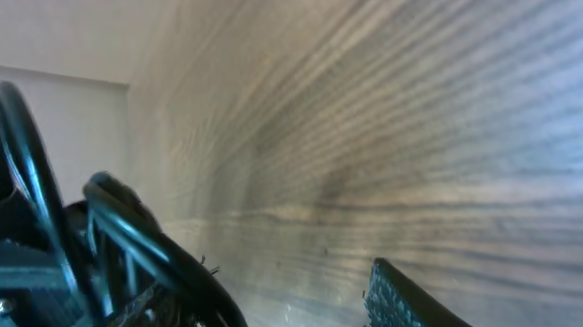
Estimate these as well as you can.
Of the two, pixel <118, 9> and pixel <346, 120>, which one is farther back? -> pixel <118, 9>
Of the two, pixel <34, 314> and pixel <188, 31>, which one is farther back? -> pixel <188, 31>
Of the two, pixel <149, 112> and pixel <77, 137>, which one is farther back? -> pixel <77, 137>
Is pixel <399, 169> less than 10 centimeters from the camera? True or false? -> False
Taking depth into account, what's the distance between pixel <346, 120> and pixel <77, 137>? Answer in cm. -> 81.1
